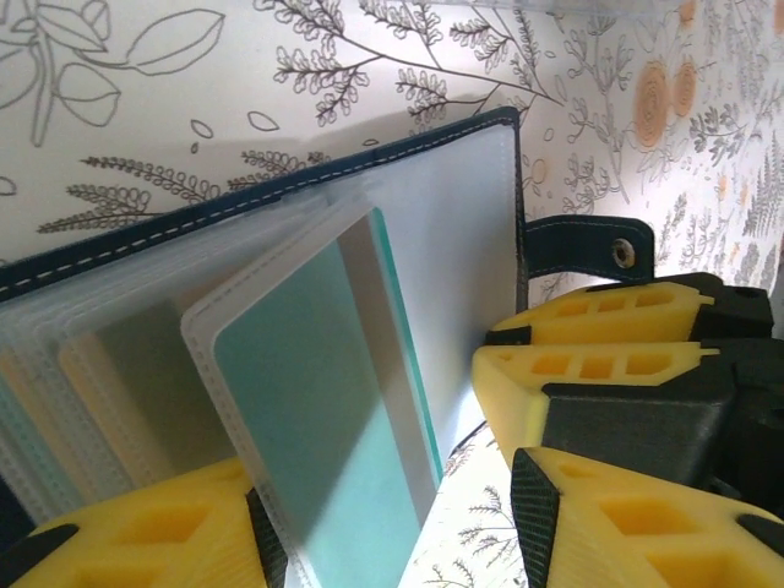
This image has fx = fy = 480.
(1) What tool-frame translation puts the tip on the teal credit card at (316,361)?
(A) left: 1.6 centimeters; up: 2.3 centimeters; forward: 0.3 centimeters (B) left: 1.6 centimeters; down: 2.3 centimeters; forward: 0.3 centimeters
Solution: A
